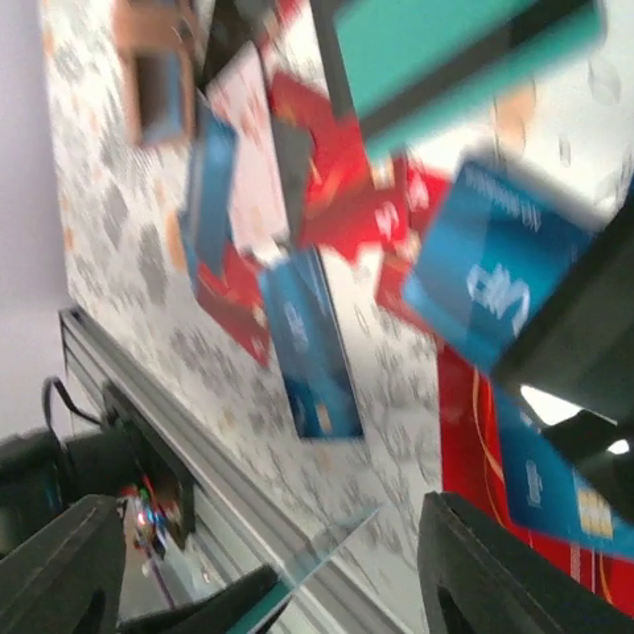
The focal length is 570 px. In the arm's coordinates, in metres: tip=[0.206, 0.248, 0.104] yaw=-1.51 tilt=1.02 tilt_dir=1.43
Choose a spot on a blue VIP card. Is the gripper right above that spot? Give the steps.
Blue VIP card: at (293, 283)
Going straight down, the gripper lands at: (603, 398)
Error right in the picture ≈ -0.144 m
Error up in the picture ≈ 0.006 m
Picture right, in the arm's axes = (cos(yaw), sin(yaw)) = (cos(-1.51), sin(-1.51)) = (0.061, -0.998)
Picture up, in the arm's axes = (-sin(yaw), cos(yaw)) = (0.998, 0.061)
Move = error right · picture right + error up · picture up = -0.144 · (0.061, -0.998) + 0.006 · (0.998, 0.061) = (-0.003, 0.144) m
Target = tip + move = (0.206, 0.248) + (-0.003, 0.144) = (0.203, 0.392) m
Distance to move = √((-0.003)² + 0.144²) = 0.144 m
Lined up (within 0.02 m)? 0.144 ≥ 0.02, so no
